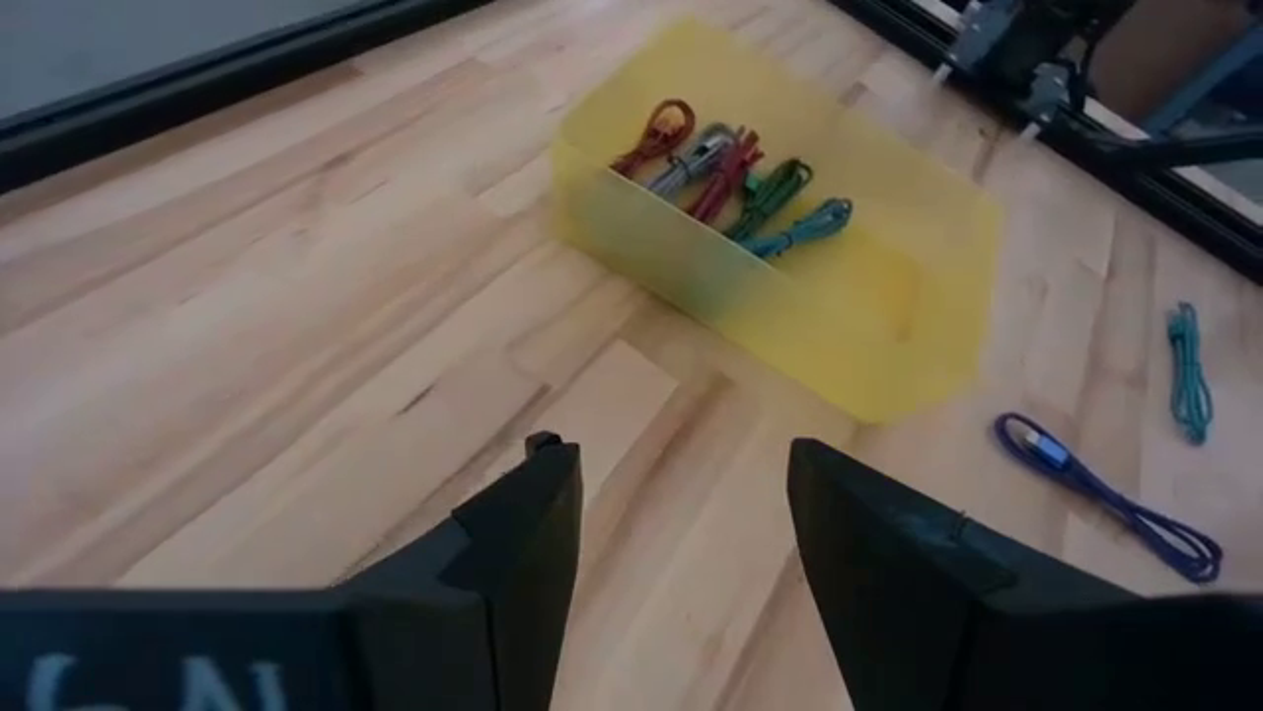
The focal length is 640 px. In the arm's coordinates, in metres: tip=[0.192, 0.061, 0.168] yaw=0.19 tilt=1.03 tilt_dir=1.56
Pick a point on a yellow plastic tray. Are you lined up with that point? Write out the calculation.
Yellow plastic tray: pixel (889, 348)
Spot straight below the gripper: (518, 681)
Gap right in the picture ~ 0.153 m
Gap up in the picture ~ 0.142 m
Picture right, in the arm's axes = (cos(yaw), sin(yaw)) = (cos(0.19), sin(0.19)) = (0.982, 0.189)
Picture up, in the arm's axes = (-sin(yaw), cos(yaw)) = (-0.189, 0.982)
Move = gap right * picture right + gap up * picture up = 0.153 * (0.982, 0.189) + 0.142 * (-0.189, 0.982) = (0.123, 0.168) m
Goal = tip + move = (0.192, 0.061) + (0.123, 0.168) = (0.315, 0.229) m
Length of the move = sqrt(0.123**2 + 0.168**2) = 0.208 m
Lined up (within 0.02 m)? 0.208 >= 0.02, so no
